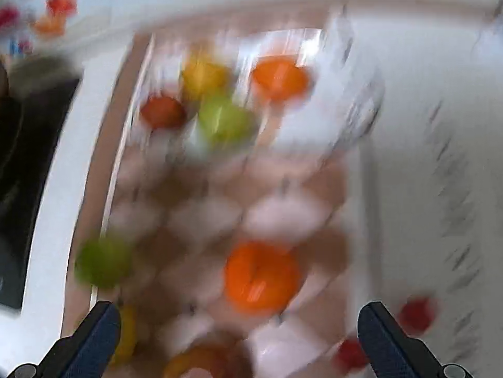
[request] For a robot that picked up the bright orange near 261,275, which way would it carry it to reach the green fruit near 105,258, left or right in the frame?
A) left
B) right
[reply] A
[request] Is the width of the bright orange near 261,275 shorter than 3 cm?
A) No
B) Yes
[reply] A
